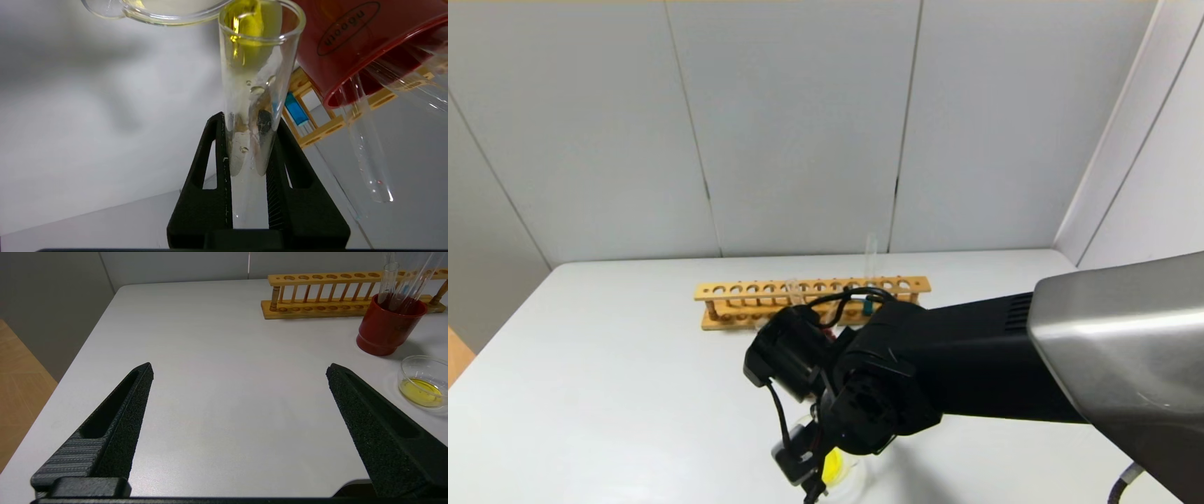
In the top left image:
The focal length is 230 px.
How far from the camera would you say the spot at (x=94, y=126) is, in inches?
It's about 9 in away.
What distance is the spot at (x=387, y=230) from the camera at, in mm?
Close to 410 mm.
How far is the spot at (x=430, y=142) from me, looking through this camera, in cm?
37 cm from the camera.
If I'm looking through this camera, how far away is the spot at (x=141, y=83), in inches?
Its depth is about 8 in.
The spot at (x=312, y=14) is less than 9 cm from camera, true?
no
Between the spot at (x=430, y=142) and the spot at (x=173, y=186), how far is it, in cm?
I get 58 cm.
